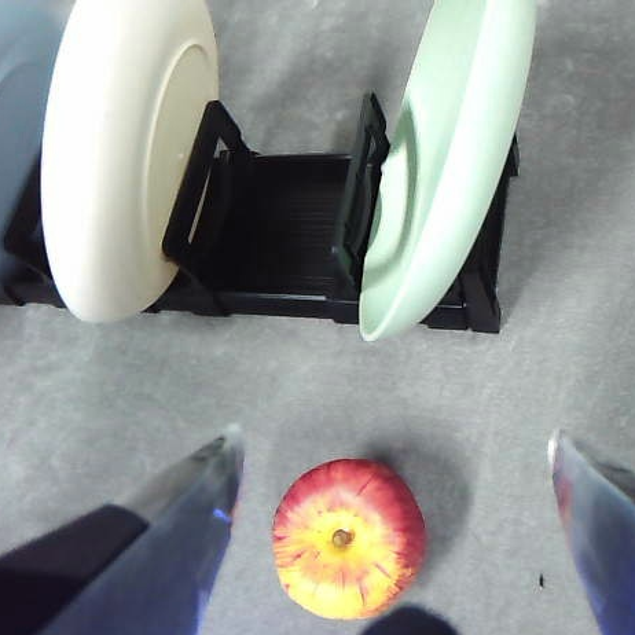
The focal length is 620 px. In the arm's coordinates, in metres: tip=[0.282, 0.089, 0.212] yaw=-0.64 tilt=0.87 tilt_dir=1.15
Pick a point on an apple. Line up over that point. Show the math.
Apple: at (348, 522)
Going straight down, the gripper lands at: (495, 560)
Error right in the picture ≈ -0.060 m
Error up in the picture ≈ 0.012 m
Picture right, in the arm's axes = (cos(yaw), sin(yaw)) = (cos(-0.64), sin(-0.64)) = (0.802, -0.597)
Picture up, in the arm's axes = (-sin(yaw), cos(yaw)) = (0.597, 0.802)
Move = error right · picture right + error up · picture up = -0.060 · (0.802, -0.597) + 0.012 · (0.597, 0.802) = (-0.041, 0.045) m
Goal = tip + move = (0.282, 0.089) + (-0.041, 0.045) = (0.241, 0.134) m
Distance to move = √((-0.041)² + 0.045²) = 0.061 m
Lined up to begin with (within 0.02 m)? 0.061 ≥ 0.02, so no
